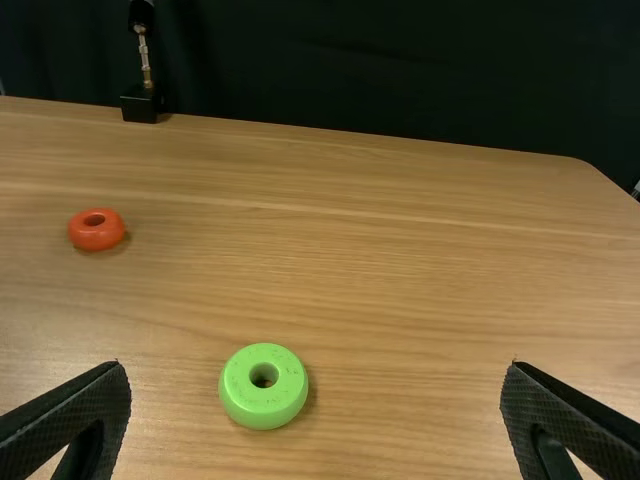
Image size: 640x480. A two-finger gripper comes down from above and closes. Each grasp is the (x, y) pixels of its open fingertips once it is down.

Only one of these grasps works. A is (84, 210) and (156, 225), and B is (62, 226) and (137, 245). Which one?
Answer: B

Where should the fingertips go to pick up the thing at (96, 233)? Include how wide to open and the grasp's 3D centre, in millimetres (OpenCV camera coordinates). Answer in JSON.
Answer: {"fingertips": [[57, 245], [138, 227]], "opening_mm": 64, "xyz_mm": [-187, -5, 336]}

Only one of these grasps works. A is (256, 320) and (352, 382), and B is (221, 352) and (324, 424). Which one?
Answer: B

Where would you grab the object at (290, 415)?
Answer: [[201, 391], [323, 394]]

